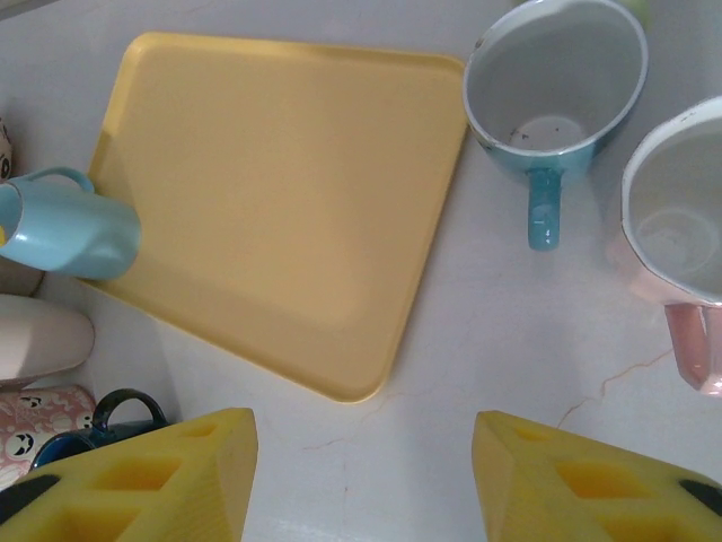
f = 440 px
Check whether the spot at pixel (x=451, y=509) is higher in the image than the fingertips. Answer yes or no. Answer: no
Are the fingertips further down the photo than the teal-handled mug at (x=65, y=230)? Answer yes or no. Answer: yes
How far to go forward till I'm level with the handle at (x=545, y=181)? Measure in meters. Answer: around 0.15 meters
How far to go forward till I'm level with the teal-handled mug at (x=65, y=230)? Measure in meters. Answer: around 0.27 meters
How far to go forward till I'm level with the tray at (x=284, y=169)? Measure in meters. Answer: around 0.31 meters
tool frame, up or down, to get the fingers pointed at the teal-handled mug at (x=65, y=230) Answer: down
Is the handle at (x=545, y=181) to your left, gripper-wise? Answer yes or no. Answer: no
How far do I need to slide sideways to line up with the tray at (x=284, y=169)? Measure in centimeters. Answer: 7 centimeters to the left
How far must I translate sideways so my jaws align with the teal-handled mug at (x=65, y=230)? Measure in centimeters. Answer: 25 centimeters to the left
